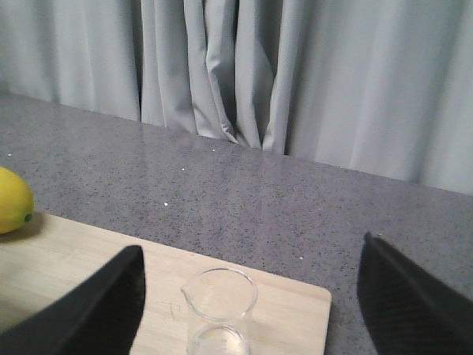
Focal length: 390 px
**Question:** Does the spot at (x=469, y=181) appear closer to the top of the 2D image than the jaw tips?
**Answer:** Yes.

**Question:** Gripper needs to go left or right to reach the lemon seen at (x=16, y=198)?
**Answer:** It's left for the lemon seen at (x=16, y=198).

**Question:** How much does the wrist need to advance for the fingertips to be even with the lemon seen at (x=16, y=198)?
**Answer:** Approximately 23.6 cm.

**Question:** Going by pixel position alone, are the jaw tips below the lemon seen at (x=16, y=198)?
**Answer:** Yes.

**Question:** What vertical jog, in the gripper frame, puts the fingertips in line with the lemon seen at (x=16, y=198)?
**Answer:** It's 9.0 cm down.

